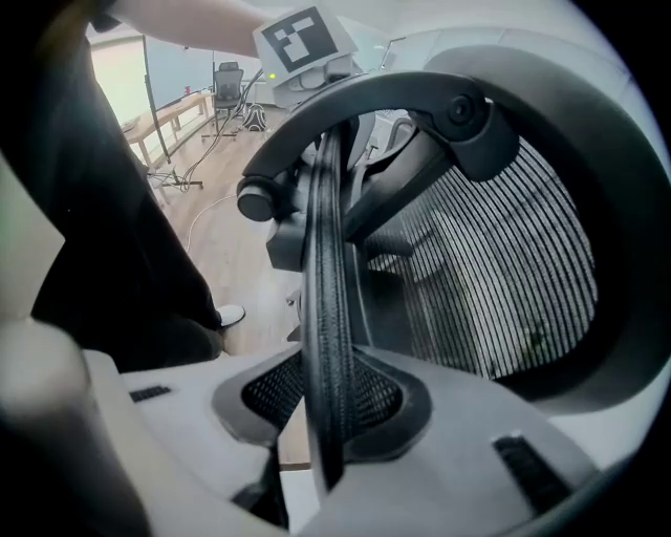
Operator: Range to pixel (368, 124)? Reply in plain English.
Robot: I'd estimate 15.4 cm.
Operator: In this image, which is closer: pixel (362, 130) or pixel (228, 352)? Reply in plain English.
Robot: The nearer one is pixel (362, 130).
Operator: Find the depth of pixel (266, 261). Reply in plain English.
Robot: The depth is 110.3 cm.
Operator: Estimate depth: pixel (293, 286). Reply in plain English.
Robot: 105.7 cm or so.
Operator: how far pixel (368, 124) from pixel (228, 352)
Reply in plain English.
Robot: Looks like 117.5 cm.
